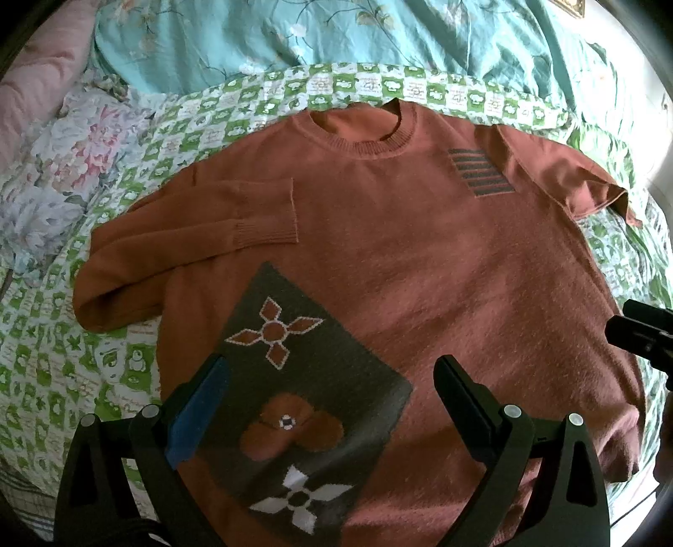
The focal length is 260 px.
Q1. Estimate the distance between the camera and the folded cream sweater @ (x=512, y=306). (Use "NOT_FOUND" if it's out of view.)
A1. NOT_FOUND

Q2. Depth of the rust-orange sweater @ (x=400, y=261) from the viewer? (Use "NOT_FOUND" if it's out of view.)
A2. Close to 21.6 centimeters.

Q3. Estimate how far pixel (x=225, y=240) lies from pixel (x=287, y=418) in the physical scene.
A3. It's about 16.0 centimeters.

